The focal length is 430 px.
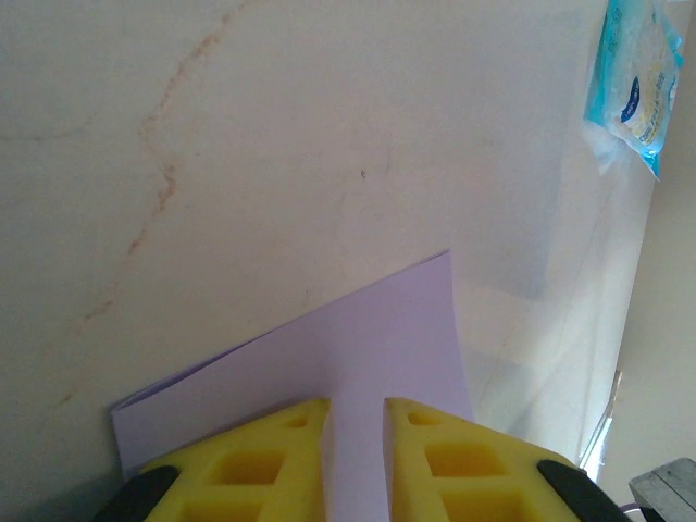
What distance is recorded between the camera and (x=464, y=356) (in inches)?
6.11

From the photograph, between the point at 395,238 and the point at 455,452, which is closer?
the point at 455,452

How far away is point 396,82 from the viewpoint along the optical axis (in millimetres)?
94

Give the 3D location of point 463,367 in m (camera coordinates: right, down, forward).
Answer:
(0.042, 0.039, 0.156)

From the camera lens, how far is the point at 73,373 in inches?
2.19

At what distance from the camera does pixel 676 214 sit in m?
0.522

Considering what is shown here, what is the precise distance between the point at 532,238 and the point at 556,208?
1.24 inches

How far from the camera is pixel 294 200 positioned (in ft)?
0.258

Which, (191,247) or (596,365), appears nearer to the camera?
(191,247)

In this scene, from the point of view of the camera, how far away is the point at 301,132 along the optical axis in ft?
0.251

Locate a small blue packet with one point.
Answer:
(636,76)

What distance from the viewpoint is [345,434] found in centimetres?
10.7

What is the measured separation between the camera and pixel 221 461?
6.8cm

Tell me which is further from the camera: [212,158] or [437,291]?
[437,291]

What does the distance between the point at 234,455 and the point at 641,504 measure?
151mm

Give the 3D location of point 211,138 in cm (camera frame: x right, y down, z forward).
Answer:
(-2.0, -1.8, 6.4)

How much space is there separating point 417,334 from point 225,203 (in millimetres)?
75

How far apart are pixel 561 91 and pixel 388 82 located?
0.122 metres
